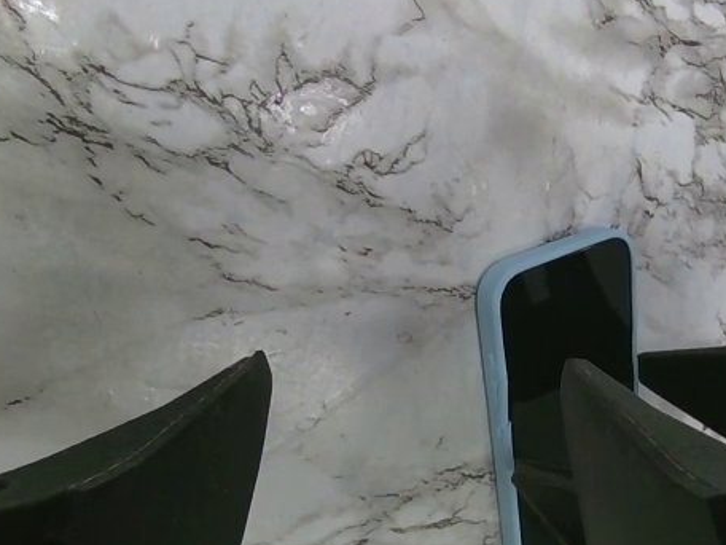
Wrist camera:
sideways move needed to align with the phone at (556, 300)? I'd say 5.0 centimetres right.
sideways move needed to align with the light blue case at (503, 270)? I'd say 2.9 centimetres right.
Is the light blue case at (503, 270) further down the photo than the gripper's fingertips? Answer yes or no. No.
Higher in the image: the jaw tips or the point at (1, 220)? In the image, the point at (1, 220) appears higher than the jaw tips.
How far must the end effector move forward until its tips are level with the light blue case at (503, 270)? Still 7.0 centimetres.
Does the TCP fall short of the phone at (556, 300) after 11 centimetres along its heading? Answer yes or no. No
